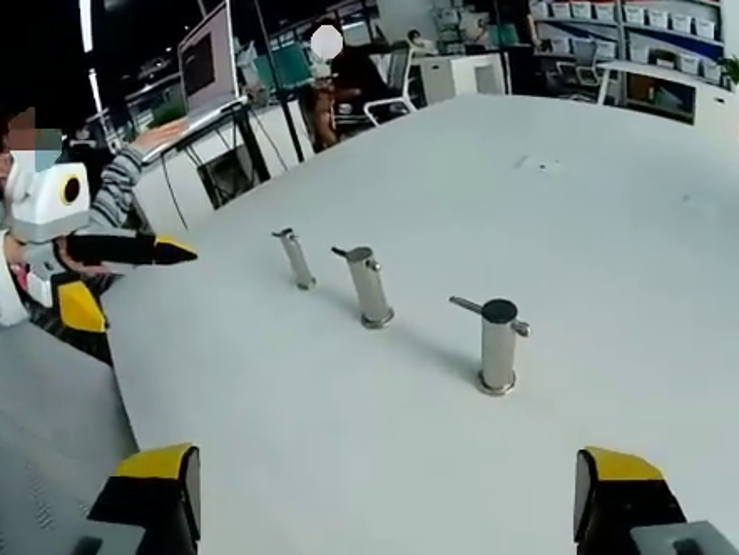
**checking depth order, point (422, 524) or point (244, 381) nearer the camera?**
The closer one is point (422, 524).

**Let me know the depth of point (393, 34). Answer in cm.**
Point (393, 34) sits about 489.8cm away.

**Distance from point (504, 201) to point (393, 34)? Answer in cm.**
Best guess: 600.5cm.

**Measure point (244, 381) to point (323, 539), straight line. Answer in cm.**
Straight line: 14.6cm.

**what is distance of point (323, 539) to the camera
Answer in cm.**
I'd say 15.4cm.

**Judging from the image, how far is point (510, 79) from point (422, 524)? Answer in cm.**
I get 449.7cm.

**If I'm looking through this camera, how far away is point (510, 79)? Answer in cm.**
About 350.9cm from the camera.

